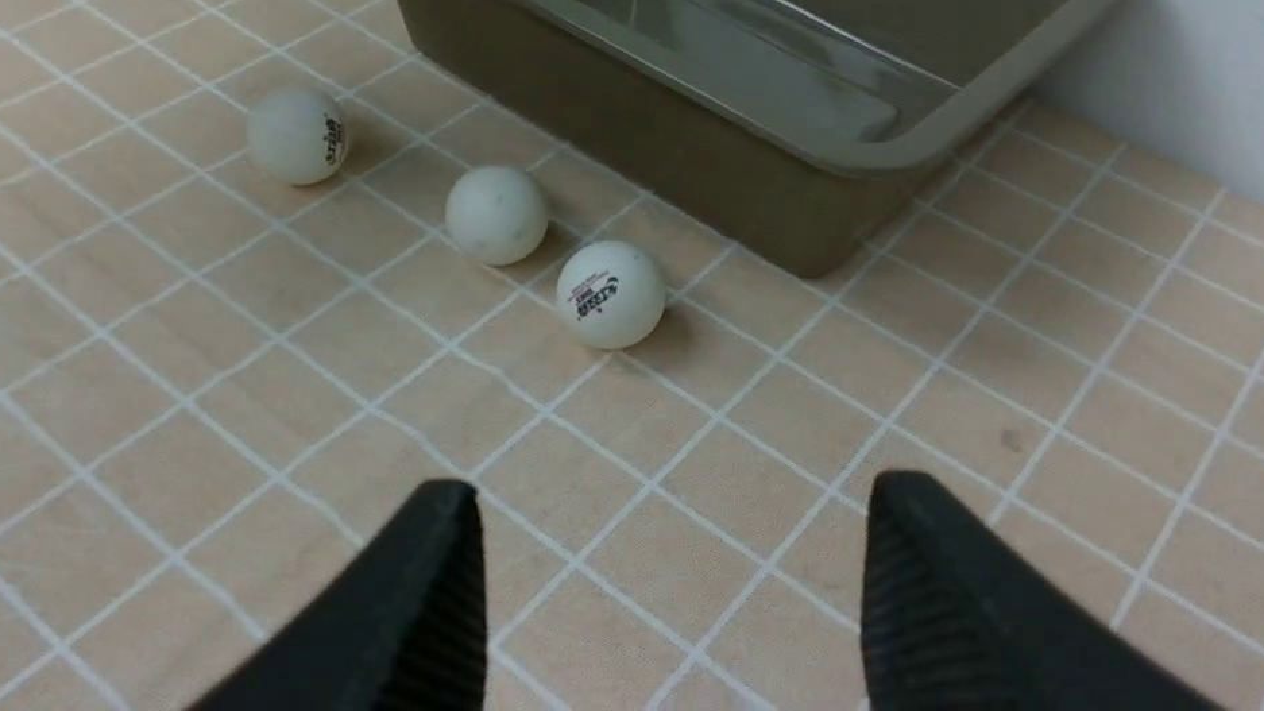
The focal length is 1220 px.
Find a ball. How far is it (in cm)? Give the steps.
Position in the image: (609, 277)
Edges: (572, 255), (649, 332)
Span in pixels = √((649 − 572)² + (332 − 255)²) = 109 px
Physical span ≈ 4.0 cm
Depth = focal length × physical span ÷ span in pixels = 1220 × 4.0 ÷ 109 = 44.8 cm
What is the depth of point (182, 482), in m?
0.408
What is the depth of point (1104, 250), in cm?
53.1
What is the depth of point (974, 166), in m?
0.566
